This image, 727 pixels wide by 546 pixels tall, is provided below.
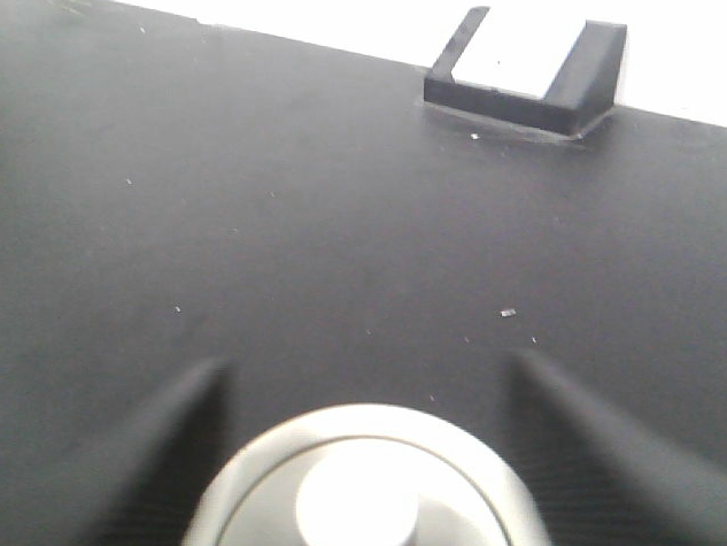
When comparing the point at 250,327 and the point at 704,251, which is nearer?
the point at 250,327

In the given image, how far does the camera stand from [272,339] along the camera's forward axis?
28.6 cm

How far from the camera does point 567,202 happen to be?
37.9cm

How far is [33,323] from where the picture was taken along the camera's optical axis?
304 mm

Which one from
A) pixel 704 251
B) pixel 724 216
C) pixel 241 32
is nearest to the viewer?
pixel 704 251

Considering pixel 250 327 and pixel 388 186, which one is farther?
pixel 388 186

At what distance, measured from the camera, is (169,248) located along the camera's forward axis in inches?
13.98

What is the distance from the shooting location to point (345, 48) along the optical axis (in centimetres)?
68.5

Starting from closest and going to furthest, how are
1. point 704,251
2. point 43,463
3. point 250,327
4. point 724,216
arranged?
point 43,463
point 250,327
point 704,251
point 724,216

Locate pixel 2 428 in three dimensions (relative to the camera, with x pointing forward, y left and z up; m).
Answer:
(0.249, 0.156, -0.067)

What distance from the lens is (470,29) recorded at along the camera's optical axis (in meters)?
0.523

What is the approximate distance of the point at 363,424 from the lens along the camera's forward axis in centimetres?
13.6

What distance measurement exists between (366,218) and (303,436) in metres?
0.251

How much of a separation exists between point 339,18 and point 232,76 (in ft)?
0.498

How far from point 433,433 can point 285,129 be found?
1.350ft

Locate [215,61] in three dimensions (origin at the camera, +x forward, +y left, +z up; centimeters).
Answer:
(66.6, 17.6, 25.1)

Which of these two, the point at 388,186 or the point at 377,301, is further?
the point at 388,186

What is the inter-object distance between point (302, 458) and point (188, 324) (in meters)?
0.187

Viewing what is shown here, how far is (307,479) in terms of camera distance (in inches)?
4.48

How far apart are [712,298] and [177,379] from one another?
27.3 cm

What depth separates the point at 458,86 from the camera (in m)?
0.500

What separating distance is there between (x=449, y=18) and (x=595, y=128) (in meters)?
0.204

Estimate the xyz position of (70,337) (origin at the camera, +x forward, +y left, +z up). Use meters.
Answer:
(0.294, 0.150, -0.033)
